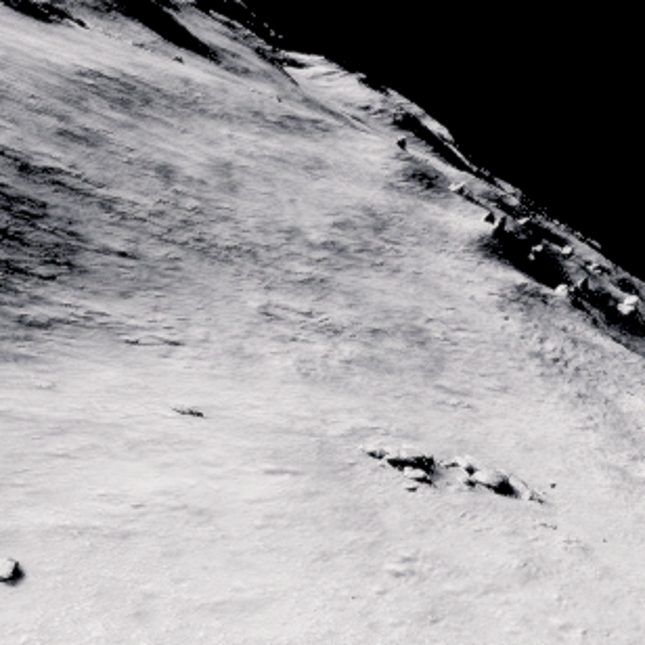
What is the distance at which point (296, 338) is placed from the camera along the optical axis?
129ft

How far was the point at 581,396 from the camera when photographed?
2007 inches

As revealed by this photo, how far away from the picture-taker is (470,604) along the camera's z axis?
13787 mm

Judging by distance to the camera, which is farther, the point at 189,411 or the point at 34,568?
the point at 189,411

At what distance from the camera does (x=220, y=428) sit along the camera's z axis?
72.9 feet

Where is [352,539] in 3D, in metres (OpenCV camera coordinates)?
(0.77, 5.40, 16.04)

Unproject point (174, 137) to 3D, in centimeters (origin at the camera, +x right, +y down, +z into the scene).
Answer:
(-1529, -1932, 8080)

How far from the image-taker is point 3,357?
22150 millimetres

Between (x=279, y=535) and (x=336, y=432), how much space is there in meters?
10.0

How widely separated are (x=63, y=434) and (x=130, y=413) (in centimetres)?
319

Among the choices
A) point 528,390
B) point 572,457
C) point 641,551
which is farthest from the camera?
point 528,390

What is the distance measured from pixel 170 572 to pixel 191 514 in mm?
2759

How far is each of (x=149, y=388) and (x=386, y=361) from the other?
20.6m

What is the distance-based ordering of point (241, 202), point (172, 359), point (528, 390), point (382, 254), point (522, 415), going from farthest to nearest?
point (382, 254)
point (241, 202)
point (528, 390)
point (522, 415)
point (172, 359)

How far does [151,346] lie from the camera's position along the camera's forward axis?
29.1 m

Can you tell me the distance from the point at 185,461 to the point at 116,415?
10.6 feet

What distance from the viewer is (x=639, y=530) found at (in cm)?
2258

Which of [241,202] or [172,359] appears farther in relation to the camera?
[241,202]

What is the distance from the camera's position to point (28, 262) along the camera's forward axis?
102 feet

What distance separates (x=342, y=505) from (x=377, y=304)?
38510 millimetres

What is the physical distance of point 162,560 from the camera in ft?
43.3

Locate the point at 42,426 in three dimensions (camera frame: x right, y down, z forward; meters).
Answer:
(-7.04, 2.83, 18.29)

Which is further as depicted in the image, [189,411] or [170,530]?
[189,411]
